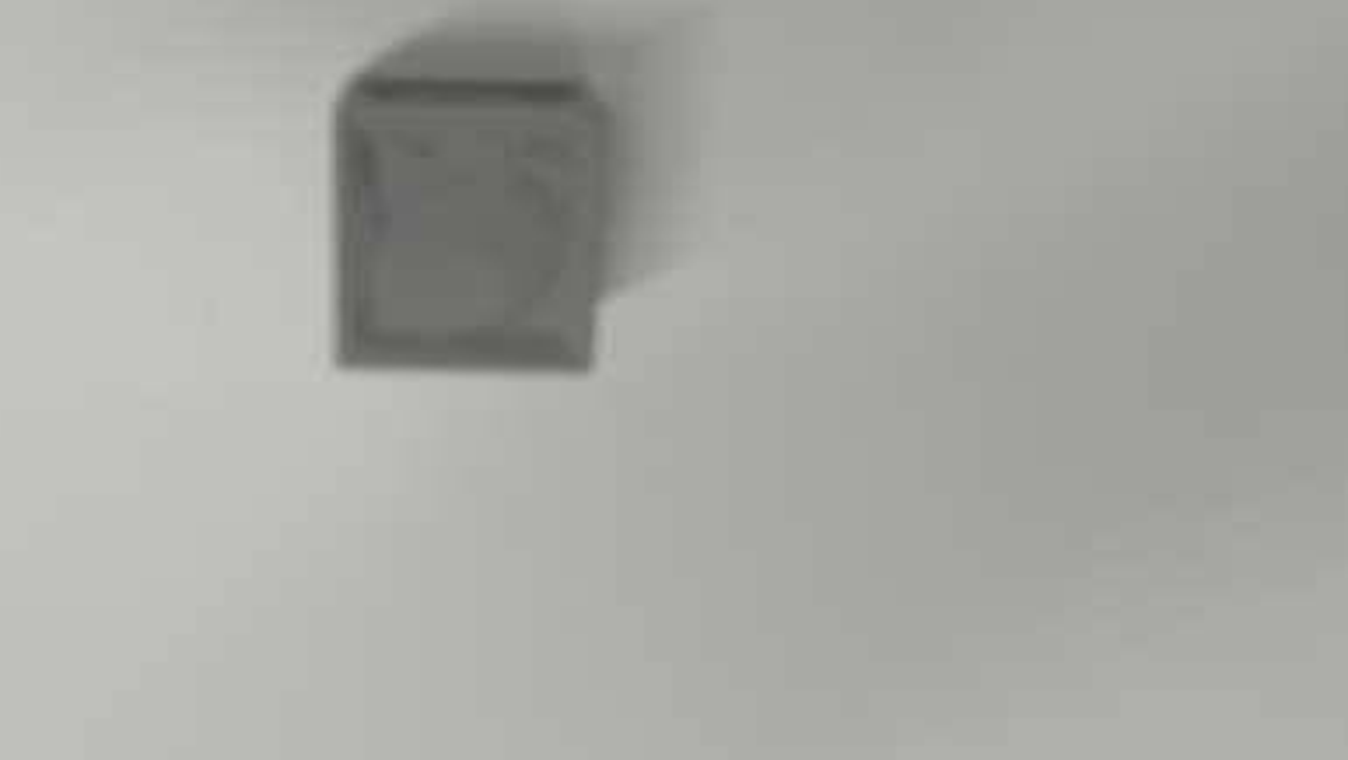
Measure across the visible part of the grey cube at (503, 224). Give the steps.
Actual size ≈ 5.4 cm
Opposite edges: (337, 224), (603, 224)
Size in pixels = 603 - 337 = 266 px
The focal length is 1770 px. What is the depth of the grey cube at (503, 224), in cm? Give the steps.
Depth = focal length * actual size / size in pixels = 1770 * 5.4 / 266 = 35.9 cm
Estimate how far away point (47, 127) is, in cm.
40.4
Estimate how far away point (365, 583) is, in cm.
43.5
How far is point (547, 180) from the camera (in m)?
0.355
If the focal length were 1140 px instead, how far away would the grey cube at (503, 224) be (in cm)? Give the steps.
Depth = focal length * actual size / size in pixels = 1140 * 5.4 / 266 = 23.1 cm
